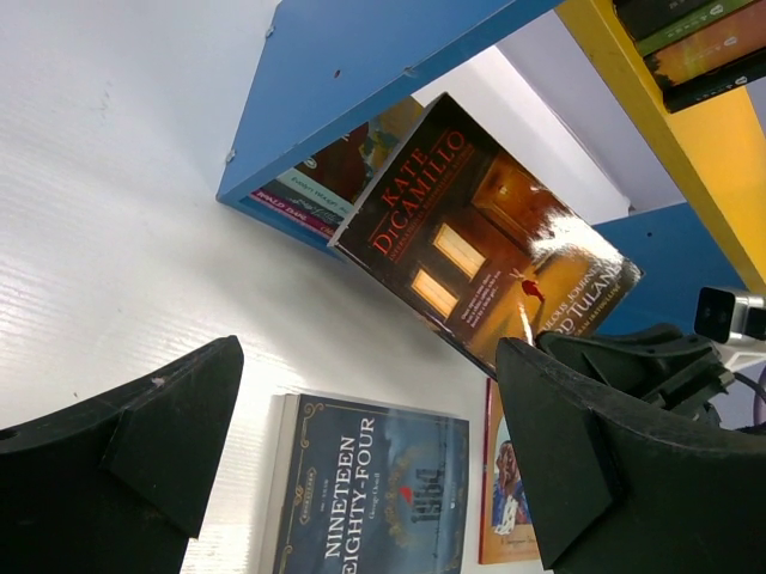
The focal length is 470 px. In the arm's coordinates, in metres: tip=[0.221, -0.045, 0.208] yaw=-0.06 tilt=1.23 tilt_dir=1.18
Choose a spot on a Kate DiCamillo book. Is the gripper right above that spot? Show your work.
Kate DiCamillo book: at (453, 226)
Where the gripper would land: (159, 370)
Gap right in the image ≈ 0.139 m
Gap up in the image ≈ 0.095 m
Image right, in the arm's axes = (cos(yaw), sin(yaw)) = (cos(-0.06), sin(-0.06)) = (0.998, -0.060)
Image up, in the arm's axes = (-sin(yaw), cos(yaw)) = (0.060, 0.998)
Move = gap right · image right + gap up · image up = 0.139 · (0.998, -0.060) + 0.095 · (0.060, 0.998) = (0.144, 0.086) m
New position = tip + move = (0.221, -0.045) + (0.144, 0.086) = (0.365, 0.041) m
Distance to move = √(0.144² + 0.086²) = 0.168 m
Lined up (within 0.02 m)? 0.168 ≥ 0.02, so no
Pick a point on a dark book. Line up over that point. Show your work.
Dark book: at (748, 68)
Where the gripper would land: (159, 370)
Gap right in the image ≈ 0.126 m
Gap up in the image ≈ 0.114 m
Image right, in the arm's axes = (cos(yaw), sin(yaw)) = (cos(-0.06), sin(-0.06)) = (0.998, -0.060)
Image up, in the arm's axes = (-sin(yaw), cos(yaw)) = (0.060, 0.998)
Move = gap right · image right + gap up · image up = 0.126 · (0.998, -0.060) + 0.114 · (0.060, 0.998) = (0.133, 0.106) m
New position = tip + move = (0.221, -0.045) + (0.133, 0.106) = (0.354, 0.061) m
Distance to move = √(0.133² + 0.106²) = 0.170 m
Lined up before moving (within 0.02 m)? 0.170 ≥ 0.02, so no
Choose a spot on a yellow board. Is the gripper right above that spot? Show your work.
Yellow board: at (709, 144)
Where the gripper would land: (159, 370)
Gap right in the image ≈ 0.212 m
Gap up in the image ≈ 0.127 m
Image right, in the arm's axes = (cos(yaw), sin(yaw)) = (cos(-0.06), sin(-0.06)) = (0.998, -0.060)
Image up, in the arm's axes = (-sin(yaw), cos(yaw)) = (0.060, 0.998)
Move = gap right · image right + gap up · image up = 0.212 · (0.998, -0.060) + 0.127 · (0.060, 0.998) = (0.219, 0.114) m
New position = tip + move = (0.221, -0.045) + (0.219, 0.114) = (0.440, 0.069) m
Distance to move = √(0.219² + 0.114²) = 0.247 m
Lined up (within 0.02 m)? 0.247 ≥ 0.02, so no
